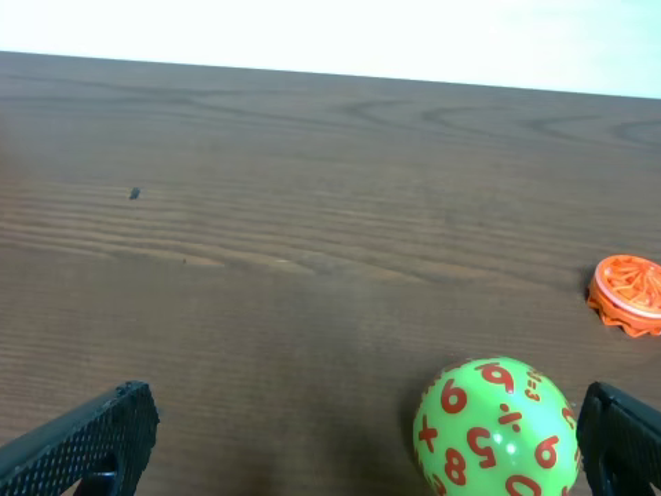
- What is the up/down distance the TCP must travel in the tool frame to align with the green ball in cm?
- down by 5.2 centimeters
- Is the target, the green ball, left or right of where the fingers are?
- right
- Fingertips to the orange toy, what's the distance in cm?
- 23.8 centimeters
